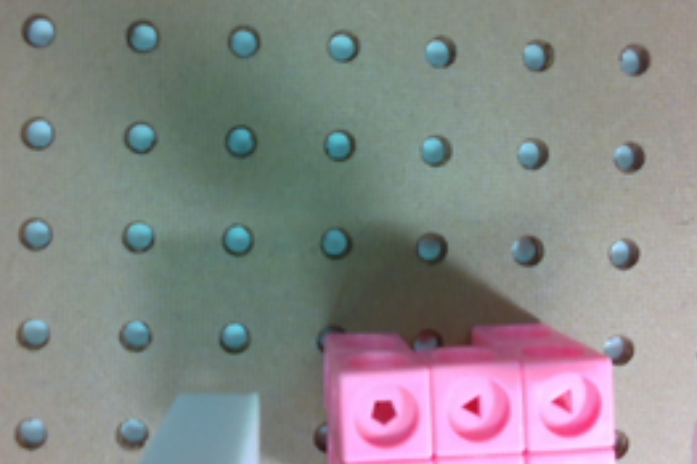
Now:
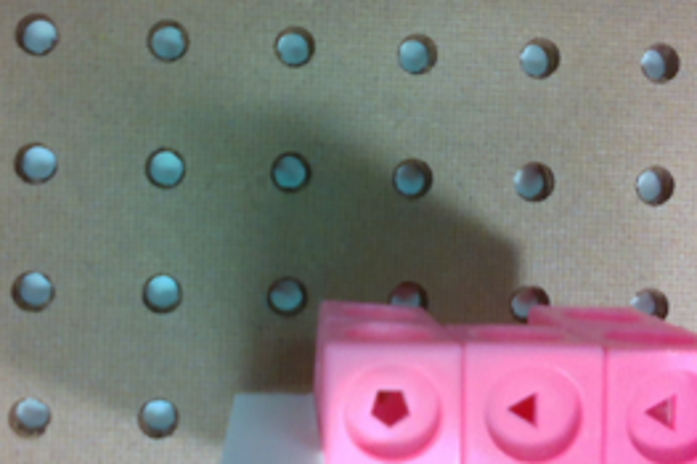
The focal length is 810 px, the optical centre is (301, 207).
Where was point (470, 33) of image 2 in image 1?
[478, 134]
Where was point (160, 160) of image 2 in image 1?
[233, 233]
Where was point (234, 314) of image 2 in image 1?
[291, 354]
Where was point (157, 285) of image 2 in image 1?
[230, 331]
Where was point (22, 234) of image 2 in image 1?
[127, 292]
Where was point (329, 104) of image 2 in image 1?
[366, 190]
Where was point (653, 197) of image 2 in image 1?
[623, 262]
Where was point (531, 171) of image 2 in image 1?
[525, 241]
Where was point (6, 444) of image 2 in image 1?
[113, 455]
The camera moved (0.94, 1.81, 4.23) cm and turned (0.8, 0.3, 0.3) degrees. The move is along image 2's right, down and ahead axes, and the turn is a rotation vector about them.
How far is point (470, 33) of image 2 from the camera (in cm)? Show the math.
In image 1: (478, 134)
Lens distortion: small
With the camera's turn undone = (478, 134) rotated by (-0.8, -0.3, -0.3) degrees = (473, 145)
Disparity in y = 145 − 33 = 112 px
Pixels from centre = 145 − 207 = -62 px
Depth = (focal length × move down − pixels from centre × move ahead) / disparity = (810 × 1.81 − (-62) × 4.23) / 112 = (1466.1 − (-262.26)) / 112 = 1728.36 / 112 = 15.4 cm
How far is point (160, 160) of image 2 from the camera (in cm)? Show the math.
In image 1: (233, 233)
Lens distortion: small
With the camera's turn undone = (233, 233) rotated by (-0.8, -0.3, -0.3) degrees = (229, 245)
Disparity in y = 245 − 160 = 85 px
Pixels from centre = 245 − 207 = 38 px
Depth = (focal length × move down − pixels from centre × move ahead) / disparity = (810 × 1.81 − 38 × 4.23) / 85 = (1466.1 − 160.74) / 85 = 1305.36 / 85 = 15.4 cm
